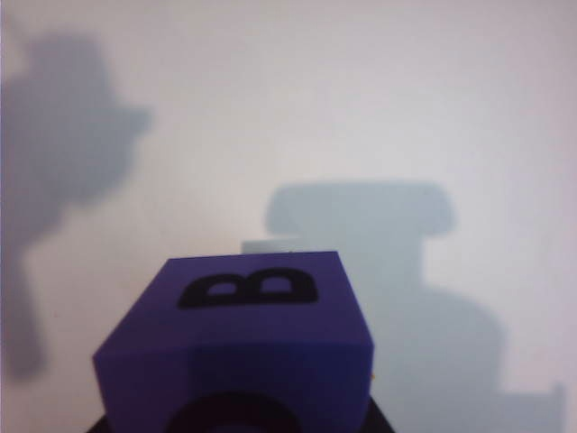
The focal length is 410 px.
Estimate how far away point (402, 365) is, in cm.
17.9
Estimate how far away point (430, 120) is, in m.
0.198
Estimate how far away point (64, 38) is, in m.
0.227
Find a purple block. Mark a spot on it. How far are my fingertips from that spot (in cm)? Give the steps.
Where the fingertips would meet: at (255, 374), depth: about 9.6 cm
Purple block: at (238, 347), depth: about 7.9 cm
Forward = object depth - fingertip depth = 7.9 - 9.6 = -1.7 cm
Right of the fingertips: about -0.2 cm
Down from the fingertips: about -1.2 cm
Distance = sqrt(forward^2 + right^2 + down^2) = sqrt((-1.7)^2 + (-0.2)^2 + (-1.2)^2) = 2.1 cm
